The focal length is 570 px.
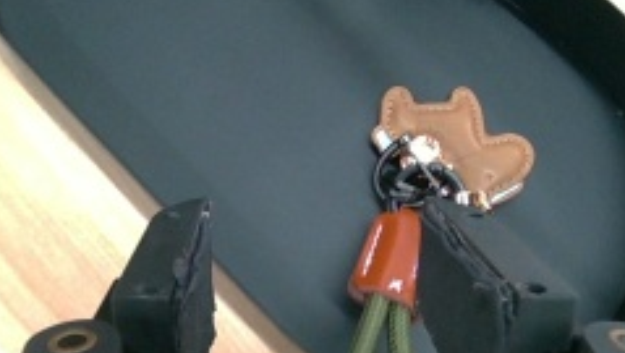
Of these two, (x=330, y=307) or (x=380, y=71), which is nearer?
(x=330, y=307)

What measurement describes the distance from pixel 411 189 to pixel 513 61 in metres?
0.067

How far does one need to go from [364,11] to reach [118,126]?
0.105 m

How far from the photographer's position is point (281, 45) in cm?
22.3

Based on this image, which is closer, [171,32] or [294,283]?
[294,283]

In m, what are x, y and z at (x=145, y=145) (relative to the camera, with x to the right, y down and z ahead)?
(-0.063, -0.012, 0.210)

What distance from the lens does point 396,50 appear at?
0.224 metres

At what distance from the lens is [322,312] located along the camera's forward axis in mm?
193

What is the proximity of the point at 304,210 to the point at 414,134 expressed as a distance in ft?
0.160

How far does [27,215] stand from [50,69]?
2.32 inches

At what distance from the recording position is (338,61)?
222mm

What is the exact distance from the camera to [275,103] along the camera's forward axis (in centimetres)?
21.6

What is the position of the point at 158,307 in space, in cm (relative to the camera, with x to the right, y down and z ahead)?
(-1.9, 1.7, 7.0)

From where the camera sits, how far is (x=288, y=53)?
22.2 centimetres

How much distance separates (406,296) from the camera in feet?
0.568

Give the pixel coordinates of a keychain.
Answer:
[409, 252]

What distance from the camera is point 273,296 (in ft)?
0.638
